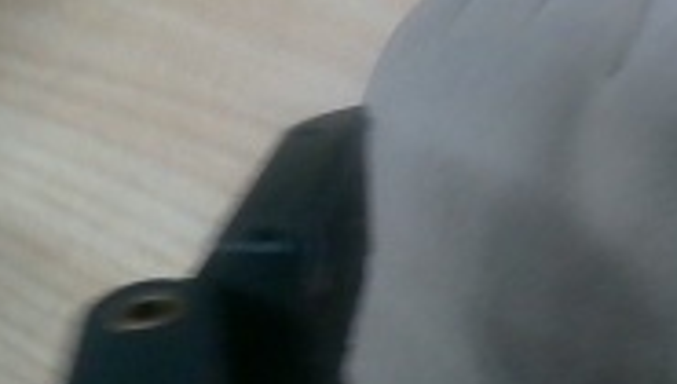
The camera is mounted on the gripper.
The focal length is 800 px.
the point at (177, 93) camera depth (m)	0.213
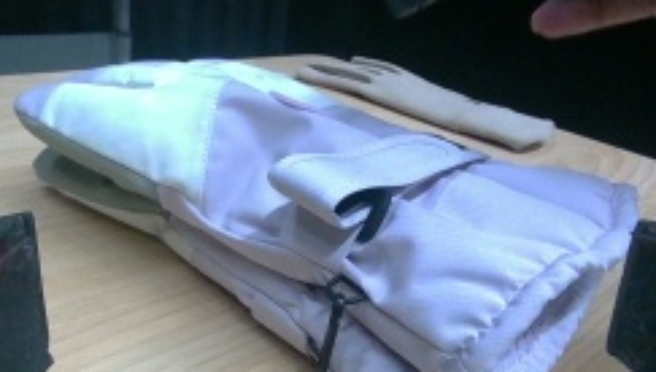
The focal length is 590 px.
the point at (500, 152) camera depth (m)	0.453
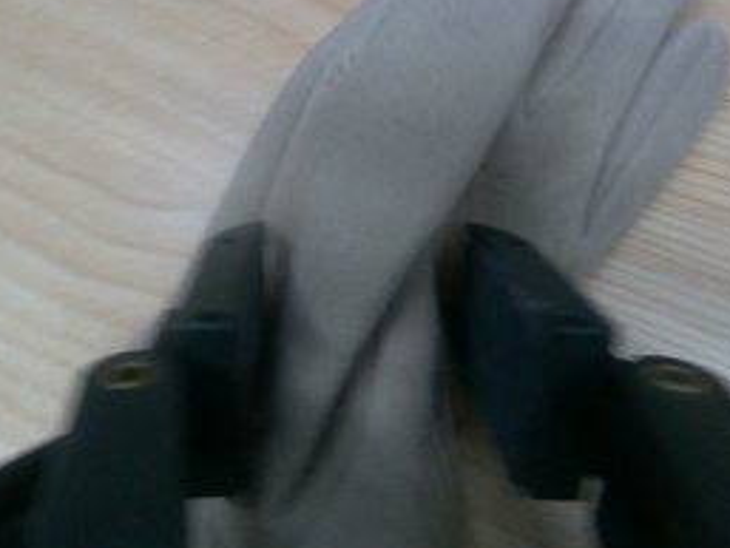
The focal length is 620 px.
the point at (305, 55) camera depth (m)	0.143
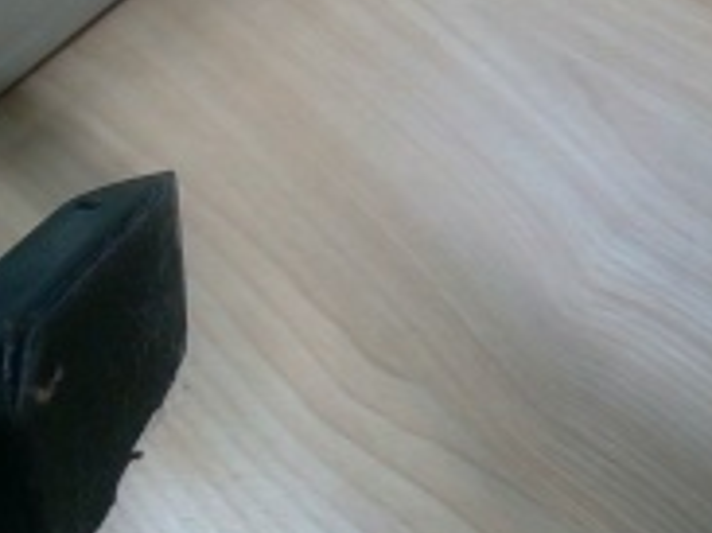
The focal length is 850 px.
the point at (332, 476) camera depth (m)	0.207
